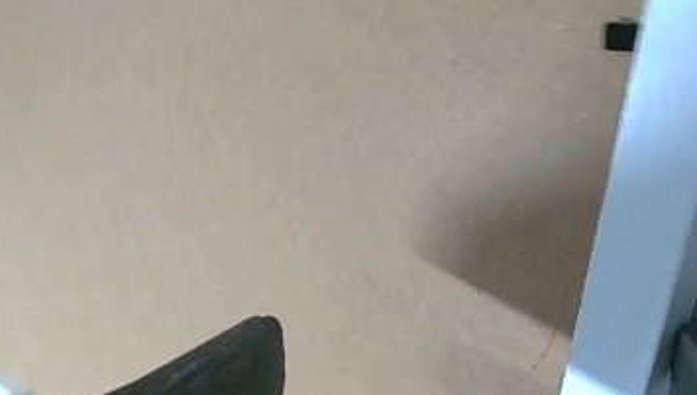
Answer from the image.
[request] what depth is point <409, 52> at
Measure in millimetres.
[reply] 163
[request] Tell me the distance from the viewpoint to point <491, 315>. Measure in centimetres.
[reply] 17.0
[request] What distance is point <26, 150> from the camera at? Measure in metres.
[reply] 0.285
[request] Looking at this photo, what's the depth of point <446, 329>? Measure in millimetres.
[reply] 180
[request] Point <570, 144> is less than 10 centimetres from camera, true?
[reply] No.
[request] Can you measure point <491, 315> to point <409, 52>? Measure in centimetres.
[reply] 5.4
